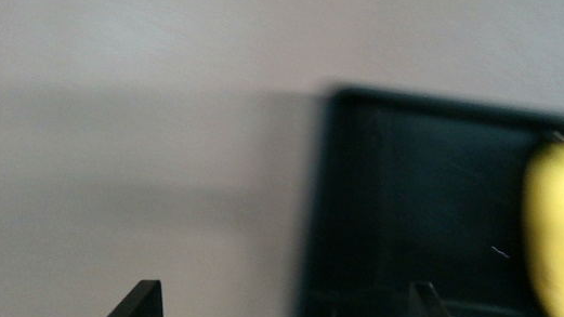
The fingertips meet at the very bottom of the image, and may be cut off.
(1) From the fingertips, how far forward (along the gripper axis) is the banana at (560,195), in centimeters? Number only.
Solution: 12.8
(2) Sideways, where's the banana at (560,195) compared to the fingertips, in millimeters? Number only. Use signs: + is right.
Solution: +183
